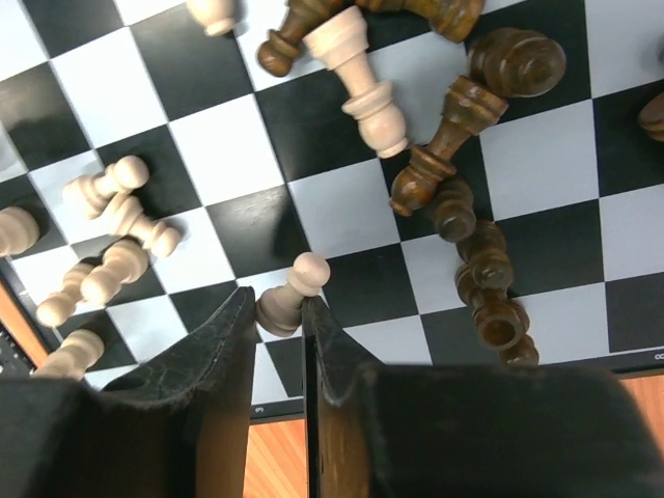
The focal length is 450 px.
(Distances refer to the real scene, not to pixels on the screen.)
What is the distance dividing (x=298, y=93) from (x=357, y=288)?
7.4 centimetres

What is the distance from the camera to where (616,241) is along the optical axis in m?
0.15

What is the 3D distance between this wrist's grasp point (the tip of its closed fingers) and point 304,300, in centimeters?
1.8

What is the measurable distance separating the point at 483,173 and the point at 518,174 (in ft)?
0.03

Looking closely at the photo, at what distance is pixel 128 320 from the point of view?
188 mm

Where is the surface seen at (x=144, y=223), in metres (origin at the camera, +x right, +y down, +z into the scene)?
(-0.068, -0.009, 0.156)

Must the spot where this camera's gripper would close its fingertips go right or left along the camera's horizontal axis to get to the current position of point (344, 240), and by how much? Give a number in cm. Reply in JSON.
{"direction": "right", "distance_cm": 2.2}

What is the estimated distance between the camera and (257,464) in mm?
92

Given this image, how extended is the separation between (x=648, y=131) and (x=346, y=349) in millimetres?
108

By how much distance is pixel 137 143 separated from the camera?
0.15m

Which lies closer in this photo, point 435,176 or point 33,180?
point 435,176

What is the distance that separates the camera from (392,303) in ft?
0.56

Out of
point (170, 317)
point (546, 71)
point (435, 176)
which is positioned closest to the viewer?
point (546, 71)

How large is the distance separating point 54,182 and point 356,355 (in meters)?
0.14

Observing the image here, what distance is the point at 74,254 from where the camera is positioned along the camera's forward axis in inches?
6.89

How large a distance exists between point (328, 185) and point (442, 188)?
0.123 feet

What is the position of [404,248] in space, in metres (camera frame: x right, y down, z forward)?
(0.025, 0.000, 0.161)

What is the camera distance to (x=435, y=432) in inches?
1.25

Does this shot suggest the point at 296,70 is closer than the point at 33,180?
Yes

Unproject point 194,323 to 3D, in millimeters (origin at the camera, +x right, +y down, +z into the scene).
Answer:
(-58, 31, 185)

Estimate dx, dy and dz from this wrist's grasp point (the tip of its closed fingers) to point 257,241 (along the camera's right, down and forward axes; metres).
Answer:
(-0.010, -0.020, 0.016)

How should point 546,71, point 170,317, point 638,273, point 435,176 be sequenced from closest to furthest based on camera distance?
1. point 546,71
2. point 435,176
3. point 638,273
4. point 170,317

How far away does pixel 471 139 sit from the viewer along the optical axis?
0.467ft

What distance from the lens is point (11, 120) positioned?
152 millimetres

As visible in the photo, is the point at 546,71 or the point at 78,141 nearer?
the point at 546,71

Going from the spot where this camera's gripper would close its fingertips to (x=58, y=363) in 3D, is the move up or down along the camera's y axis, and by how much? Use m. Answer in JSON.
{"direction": "down", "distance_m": 0.030}

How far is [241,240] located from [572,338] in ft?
0.42
